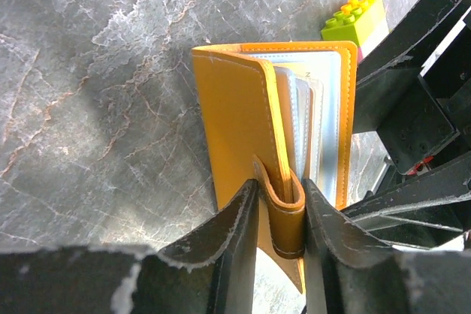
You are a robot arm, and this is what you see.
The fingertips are 0.06 m off the table.
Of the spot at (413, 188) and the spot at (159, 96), the spot at (159, 96) is lower.
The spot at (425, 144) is 0.10 m above the table.
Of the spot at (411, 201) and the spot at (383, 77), the spot at (383, 77) is lower.
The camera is 0.15 m above the table.
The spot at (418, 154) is 0.09 m above the table.
